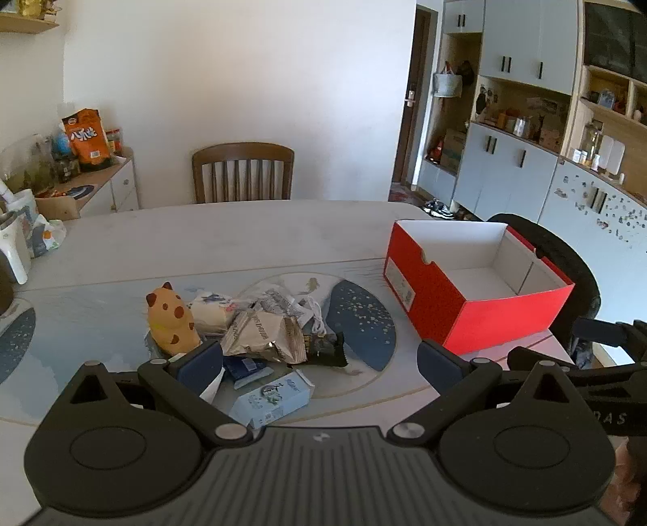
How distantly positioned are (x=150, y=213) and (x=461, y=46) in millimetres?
3394

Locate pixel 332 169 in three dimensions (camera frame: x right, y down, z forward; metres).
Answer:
(0.056, -0.497, 1.438)

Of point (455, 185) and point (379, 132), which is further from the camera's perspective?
point (455, 185)

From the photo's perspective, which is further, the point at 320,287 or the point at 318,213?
the point at 318,213

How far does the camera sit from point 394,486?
0.04 meters

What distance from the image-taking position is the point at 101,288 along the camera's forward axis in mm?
438

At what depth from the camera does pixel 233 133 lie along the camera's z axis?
120.8 centimetres

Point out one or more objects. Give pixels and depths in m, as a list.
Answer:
- whole yellow cat toy (170,322): 0.269 m
- dark blue packet (245,369): 0.336 m
- snack bags (265,336): 0.351 m

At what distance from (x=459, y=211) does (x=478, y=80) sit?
129.5 cm

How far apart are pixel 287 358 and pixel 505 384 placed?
0.934ft

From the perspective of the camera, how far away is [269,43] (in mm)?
1005

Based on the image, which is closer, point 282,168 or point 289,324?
point 289,324

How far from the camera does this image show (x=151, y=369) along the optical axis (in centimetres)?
8.3

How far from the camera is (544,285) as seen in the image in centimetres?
45.4

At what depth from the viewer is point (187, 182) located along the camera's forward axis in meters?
1.27

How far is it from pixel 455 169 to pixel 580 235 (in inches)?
57.26

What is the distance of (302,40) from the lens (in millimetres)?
1032

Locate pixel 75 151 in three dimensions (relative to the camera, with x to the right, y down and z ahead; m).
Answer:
(-0.969, -0.472, 0.837)
